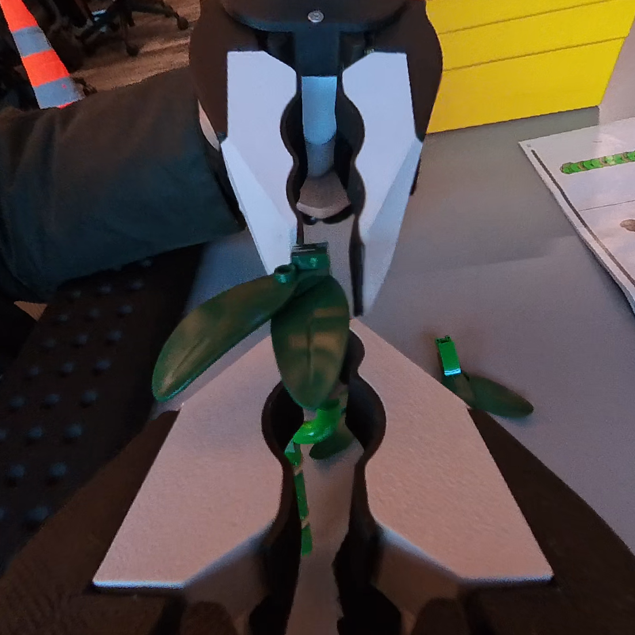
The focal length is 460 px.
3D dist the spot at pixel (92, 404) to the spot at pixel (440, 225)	9.7 in.
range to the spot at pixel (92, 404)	9.9 in.
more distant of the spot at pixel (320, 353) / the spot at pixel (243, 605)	The spot at pixel (320, 353).
